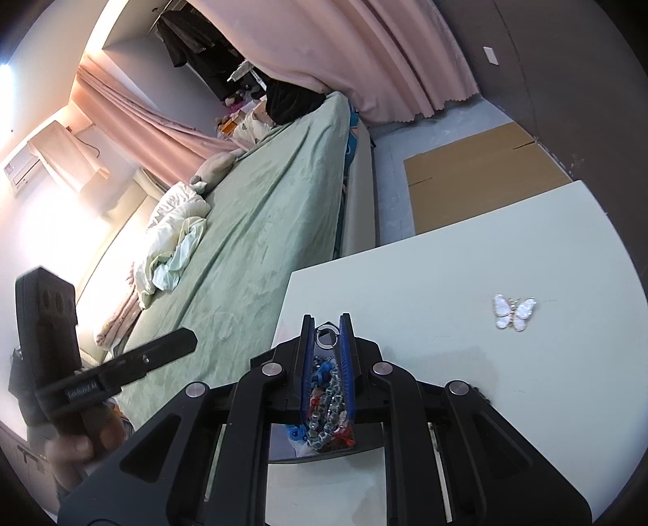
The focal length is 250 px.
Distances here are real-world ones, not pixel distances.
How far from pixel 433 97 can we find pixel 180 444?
1648mm

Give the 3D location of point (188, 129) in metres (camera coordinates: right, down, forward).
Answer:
(-1.067, -1.020, 1.544)

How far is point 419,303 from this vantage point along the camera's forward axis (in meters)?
0.23

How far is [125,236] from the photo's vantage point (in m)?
1.66

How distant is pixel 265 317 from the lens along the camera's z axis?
1.239 ft

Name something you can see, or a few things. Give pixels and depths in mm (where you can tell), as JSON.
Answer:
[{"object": "beaded chain", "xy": [330, 399]}, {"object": "dark box", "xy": [324, 453], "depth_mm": 139}, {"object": "white butterfly", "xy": [513, 312], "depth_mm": 163}]

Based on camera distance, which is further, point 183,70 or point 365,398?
point 183,70

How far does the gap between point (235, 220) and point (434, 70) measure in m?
1.35

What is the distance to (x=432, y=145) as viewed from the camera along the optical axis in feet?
3.73

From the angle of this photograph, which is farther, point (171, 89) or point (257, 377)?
point (171, 89)

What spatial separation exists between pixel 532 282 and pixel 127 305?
1.53 metres

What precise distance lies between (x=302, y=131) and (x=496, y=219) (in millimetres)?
964

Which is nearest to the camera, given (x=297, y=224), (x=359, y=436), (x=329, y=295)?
(x=359, y=436)

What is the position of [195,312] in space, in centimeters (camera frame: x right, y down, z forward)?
(-31.9, 13.3, 54.6)

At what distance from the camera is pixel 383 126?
4.801ft

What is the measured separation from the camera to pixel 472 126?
1023mm

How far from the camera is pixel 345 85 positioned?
3.992 ft

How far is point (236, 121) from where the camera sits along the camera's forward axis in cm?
158.0
